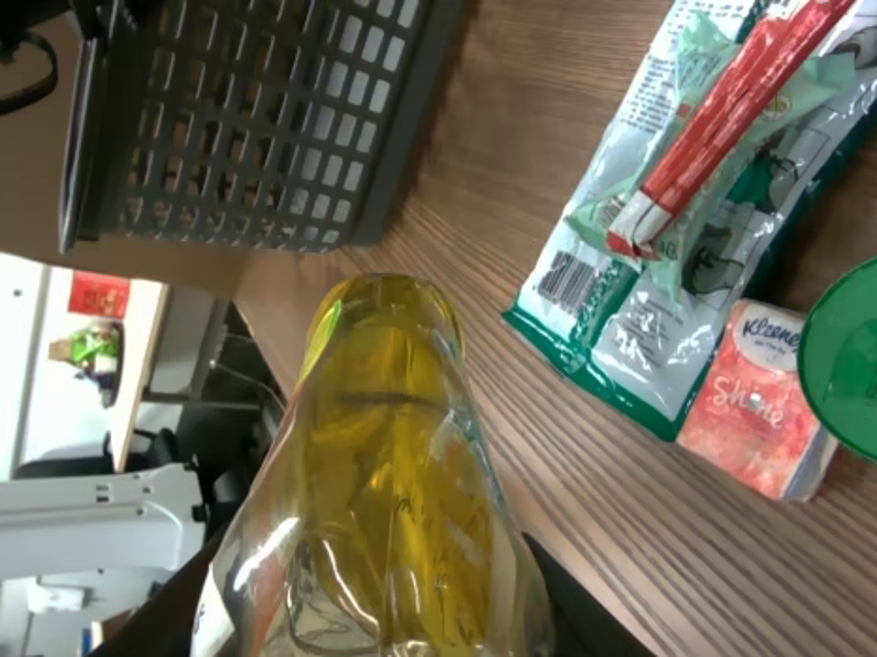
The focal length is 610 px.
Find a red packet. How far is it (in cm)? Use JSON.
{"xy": [100, 294], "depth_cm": 227.0}
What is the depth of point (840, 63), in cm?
24.8
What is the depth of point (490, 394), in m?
0.44
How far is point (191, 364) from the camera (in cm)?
254.3
